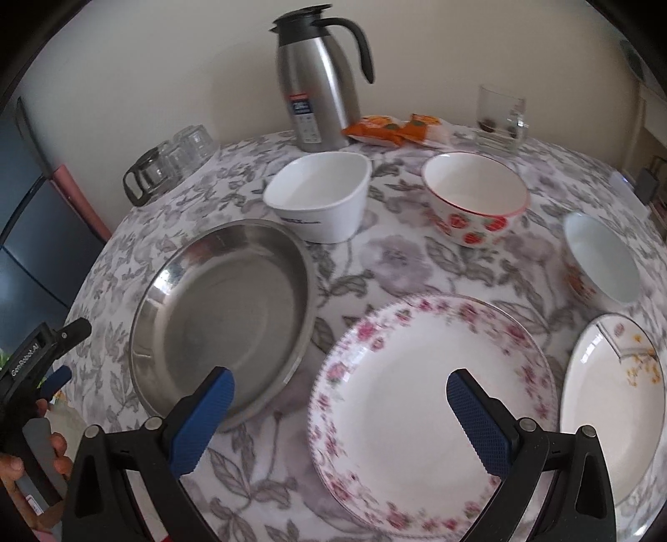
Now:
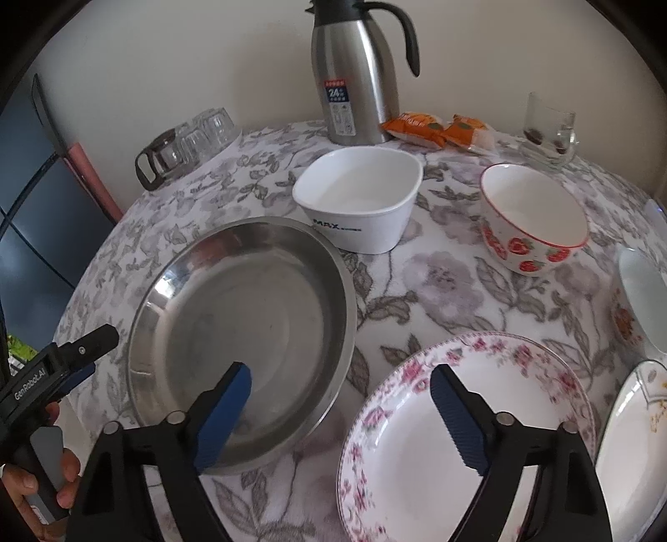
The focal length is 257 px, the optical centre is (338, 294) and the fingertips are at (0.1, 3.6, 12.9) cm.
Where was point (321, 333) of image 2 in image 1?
[292, 311]
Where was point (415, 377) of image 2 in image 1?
[370, 336]
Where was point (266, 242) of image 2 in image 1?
[245, 241]
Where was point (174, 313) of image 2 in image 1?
[171, 307]
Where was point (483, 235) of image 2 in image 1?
[432, 217]
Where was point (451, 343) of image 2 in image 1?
[398, 304]
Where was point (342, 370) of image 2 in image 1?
[305, 336]
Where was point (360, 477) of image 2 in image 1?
[330, 426]
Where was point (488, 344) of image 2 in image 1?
[433, 305]
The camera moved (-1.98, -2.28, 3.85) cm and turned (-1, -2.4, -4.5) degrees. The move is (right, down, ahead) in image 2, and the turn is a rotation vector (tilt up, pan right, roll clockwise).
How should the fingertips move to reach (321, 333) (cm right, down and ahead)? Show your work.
Same point in image 1: (292, 311)
Lens distortion: small
With the camera's turn undone = (292, 311) rotated by (1, 2.4, 4.5) degrees = (302, 303)
Parallax in y = 303 - 333 = -30 px
Pixels from centre = 303 - 294 = 9 px
Depth = (focal length × move down - pixels from centre × move ahead) / parallax = (257 × (-2.28) - 9 × 3.85) / (-30) = (-585.96 - 34.65) / (-30) = -620.61 / (-30) = 20.7 cm
Right of the camera = (x - centre x) × depth / focal length = (321 - 338) × 20.7 / 257 = -1.4 cm
Down from the camera = (y - centre y) × depth / focal length = (333 - 294) × 20.7 / 257 = 3.1 cm
Offset = (right, down, depth) - fingertips = (-1.4, 3.1, 20.7) - (0.1, 3.6, 12.9) = (-1.5, -0.5, 7.8) cm
Between the fingers? no
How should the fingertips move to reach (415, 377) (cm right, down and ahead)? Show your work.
Same point in image 1: (370, 336)
Lens distortion: too large to triangulate
Depth by eye ≈ 15.4 cm
Right of the camera ≈ 5.0 cm
Down from the camera ≈ 5.4 cm
Offset = (right, down, depth) - fingertips = (5.0, 5.4, 15.4) - (0.1, 3.6, 12.9) = (4.9, 1.8, 2.5) cm
Between the fingers? no
